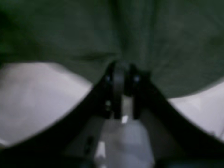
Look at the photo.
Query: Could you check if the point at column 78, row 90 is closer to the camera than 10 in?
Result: Yes
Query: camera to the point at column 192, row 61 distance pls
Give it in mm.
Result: Roughly 115 mm
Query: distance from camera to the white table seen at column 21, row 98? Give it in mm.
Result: Roughly 181 mm
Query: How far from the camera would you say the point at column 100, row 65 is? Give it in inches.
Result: Roughly 5.4 in
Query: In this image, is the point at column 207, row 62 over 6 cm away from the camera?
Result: Yes
